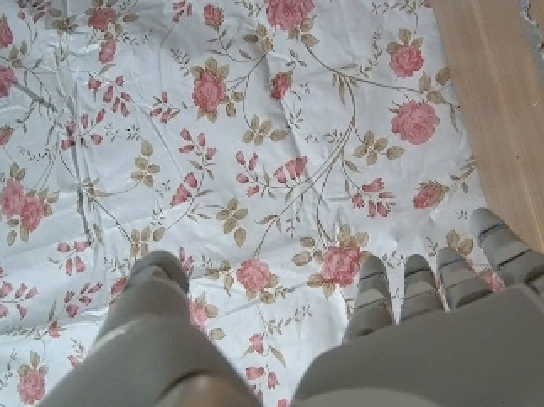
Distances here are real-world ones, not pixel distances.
distance from point (278, 327) to point (243, 231):
6in
point (349, 246)-to-point (260, 31) depth gap:
5in
point (278, 327) depth estimate:
21in
point (155, 81) depth (from camera):
27in
farthest of point (31, 288) and point (243, 231):
Point (31, 288)
